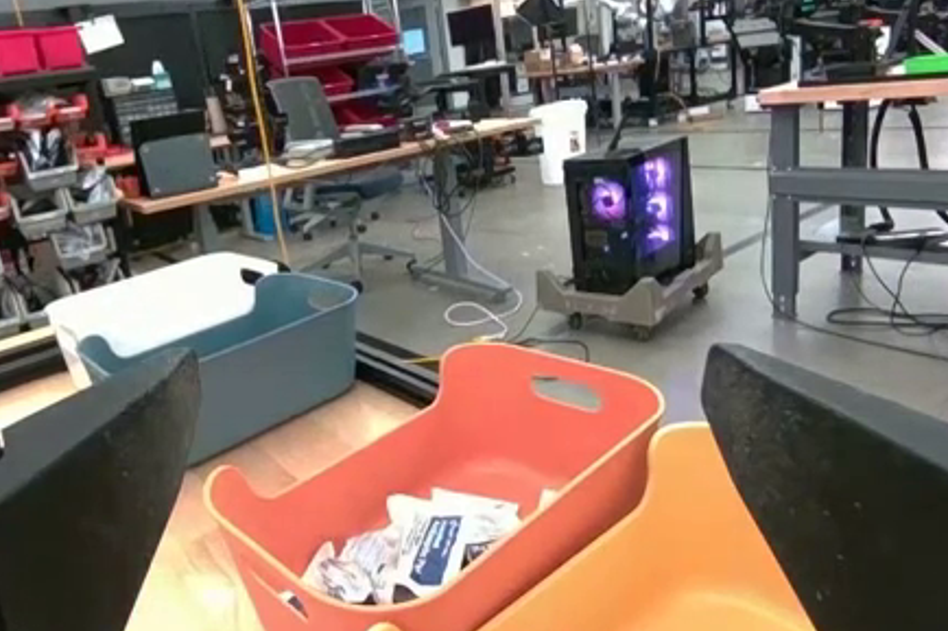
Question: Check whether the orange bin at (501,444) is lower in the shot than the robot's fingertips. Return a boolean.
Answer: True.

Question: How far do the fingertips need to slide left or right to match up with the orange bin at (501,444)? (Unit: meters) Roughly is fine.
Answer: Right 0.06 meters.

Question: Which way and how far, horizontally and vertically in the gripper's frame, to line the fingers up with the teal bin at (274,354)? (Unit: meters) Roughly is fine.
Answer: Left 0.09 meters and down 0.20 meters.

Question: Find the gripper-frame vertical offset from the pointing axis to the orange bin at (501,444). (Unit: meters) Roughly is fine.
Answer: Down 0.21 meters.

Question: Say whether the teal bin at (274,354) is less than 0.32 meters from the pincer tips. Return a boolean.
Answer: False

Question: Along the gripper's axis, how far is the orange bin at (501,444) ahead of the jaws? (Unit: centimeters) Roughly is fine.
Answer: 27 centimeters.

